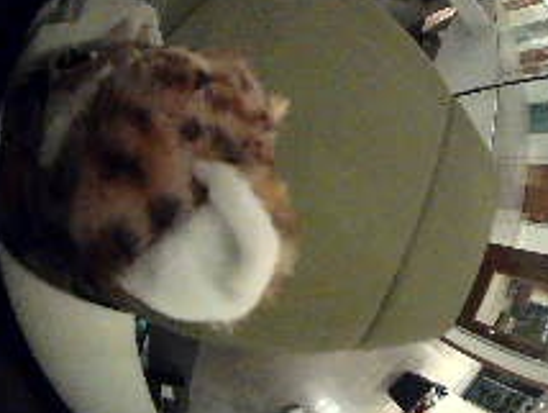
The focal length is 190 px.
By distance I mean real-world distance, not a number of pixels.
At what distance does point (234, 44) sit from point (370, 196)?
315 millimetres

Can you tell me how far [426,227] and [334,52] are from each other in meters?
0.410

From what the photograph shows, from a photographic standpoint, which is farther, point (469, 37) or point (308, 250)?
point (469, 37)

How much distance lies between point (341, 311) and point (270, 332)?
13.6 centimetres

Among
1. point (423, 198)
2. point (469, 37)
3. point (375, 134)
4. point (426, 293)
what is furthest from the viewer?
point (469, 37)

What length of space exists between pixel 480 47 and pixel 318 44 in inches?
175.75

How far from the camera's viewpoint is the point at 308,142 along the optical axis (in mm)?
261

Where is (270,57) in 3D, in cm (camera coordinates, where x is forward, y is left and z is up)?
(22.9, 2.0, 20.5)

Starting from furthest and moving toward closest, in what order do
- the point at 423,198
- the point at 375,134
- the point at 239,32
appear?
the point at 423,198, the point at 375,134, the point at 239,32

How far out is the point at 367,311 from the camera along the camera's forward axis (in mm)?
340

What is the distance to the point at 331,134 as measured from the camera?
0.265 m

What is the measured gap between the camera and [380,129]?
0.917 ft

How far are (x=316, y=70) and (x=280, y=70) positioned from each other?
5.6cm

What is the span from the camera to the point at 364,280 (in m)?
0.324

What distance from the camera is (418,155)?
307mm

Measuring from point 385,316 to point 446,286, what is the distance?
277mm

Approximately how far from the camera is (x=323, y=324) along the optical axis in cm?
32.2

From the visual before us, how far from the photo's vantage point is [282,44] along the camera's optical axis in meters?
0.228

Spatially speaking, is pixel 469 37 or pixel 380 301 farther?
pixel 469 37

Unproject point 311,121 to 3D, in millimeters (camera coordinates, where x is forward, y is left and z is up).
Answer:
(257, -48, 121)

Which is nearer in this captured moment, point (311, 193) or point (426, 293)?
point (311, 193)

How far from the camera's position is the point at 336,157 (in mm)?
273

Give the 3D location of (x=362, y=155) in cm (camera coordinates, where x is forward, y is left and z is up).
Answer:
(28.1, -14.0, 8.4)
